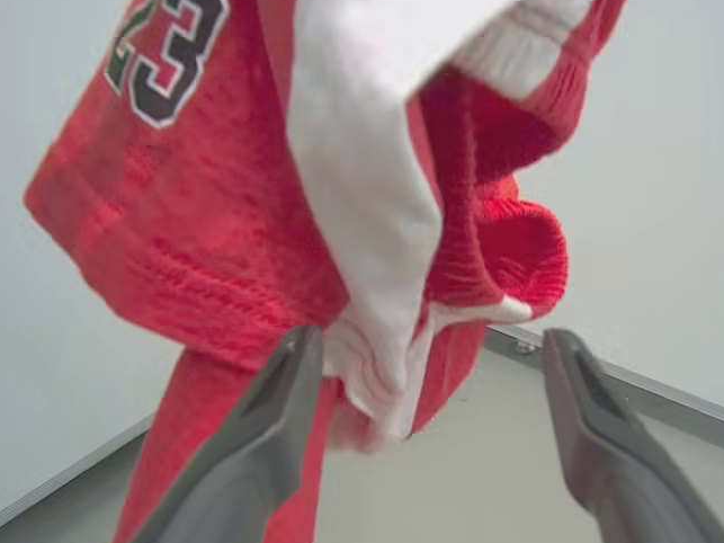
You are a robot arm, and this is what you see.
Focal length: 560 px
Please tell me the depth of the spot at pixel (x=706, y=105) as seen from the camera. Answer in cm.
Estimated at 51.1 cm.
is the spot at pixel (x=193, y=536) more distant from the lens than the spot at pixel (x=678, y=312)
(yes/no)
no
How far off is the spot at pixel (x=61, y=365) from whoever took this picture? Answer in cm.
Looks like 58.1 cm.
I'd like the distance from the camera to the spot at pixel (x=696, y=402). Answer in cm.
64.1 cm or so.
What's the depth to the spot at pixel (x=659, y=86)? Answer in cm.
Its depth is about 53.3 cm.
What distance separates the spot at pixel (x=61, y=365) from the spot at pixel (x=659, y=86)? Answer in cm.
They're about 66.7 cm apart.
